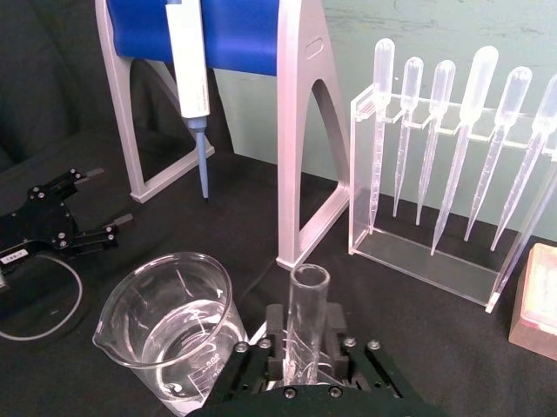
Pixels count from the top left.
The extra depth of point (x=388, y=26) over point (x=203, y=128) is 24.8 centimeters.
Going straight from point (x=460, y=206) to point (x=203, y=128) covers 59.8 centimeters.
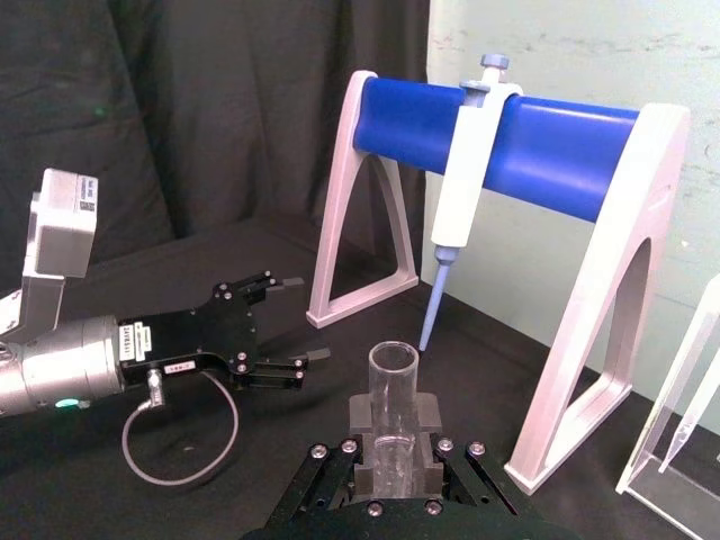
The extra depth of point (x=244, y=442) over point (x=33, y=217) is 17.3 centimeters.
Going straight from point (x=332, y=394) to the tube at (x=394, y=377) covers 30.8 centimeters.
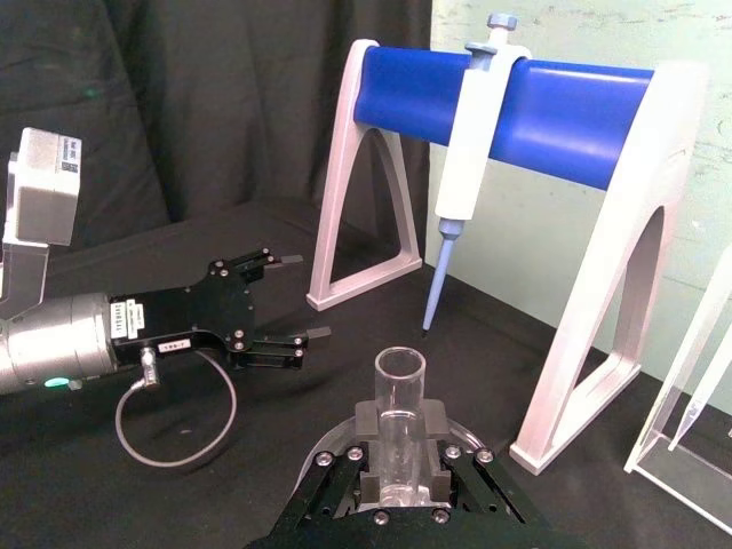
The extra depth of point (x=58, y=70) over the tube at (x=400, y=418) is 40.3 centimeters.
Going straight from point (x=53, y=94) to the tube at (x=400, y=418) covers 63.3 centimeters.
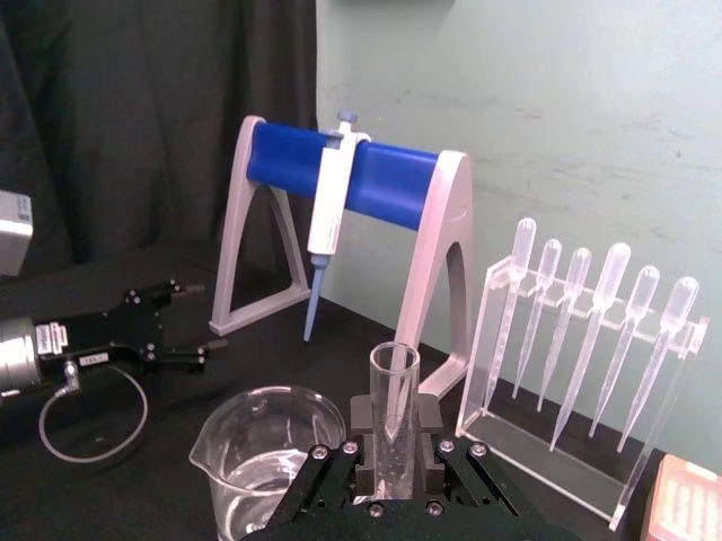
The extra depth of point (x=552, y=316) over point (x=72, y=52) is 13.7 centimeters.
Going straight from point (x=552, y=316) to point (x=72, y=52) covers 87.8 centimeters.
